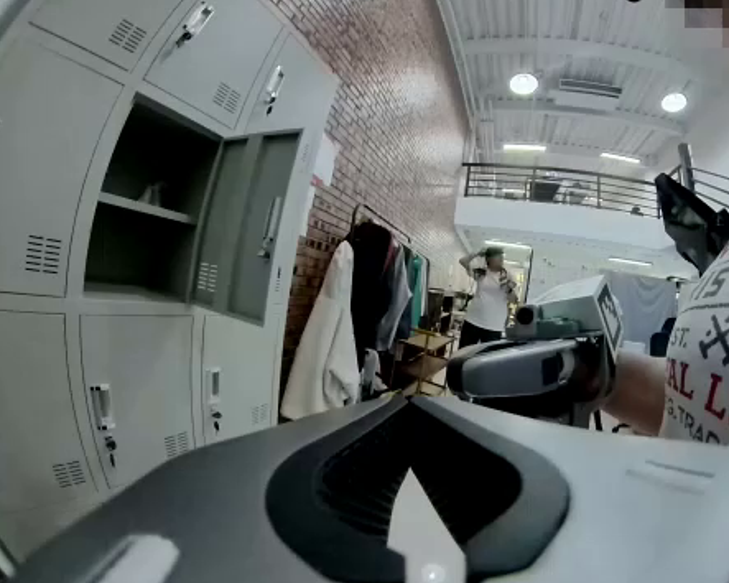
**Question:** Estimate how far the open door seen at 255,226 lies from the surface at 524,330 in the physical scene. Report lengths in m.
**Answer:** about 0.53 metres

